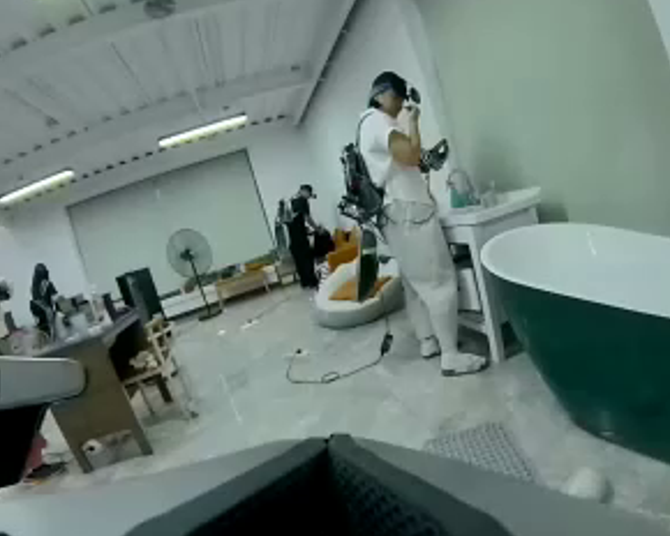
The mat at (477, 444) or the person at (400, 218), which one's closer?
It's the mat.
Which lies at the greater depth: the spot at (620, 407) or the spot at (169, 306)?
The spot at (169, 306) is the farther one.
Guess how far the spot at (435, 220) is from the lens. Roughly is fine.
The camera is 1.7m from the spot at (435, 220).
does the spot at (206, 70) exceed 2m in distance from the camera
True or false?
True.
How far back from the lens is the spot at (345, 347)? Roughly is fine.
I'd estimate 2.5m.
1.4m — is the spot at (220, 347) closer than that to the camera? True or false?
False.
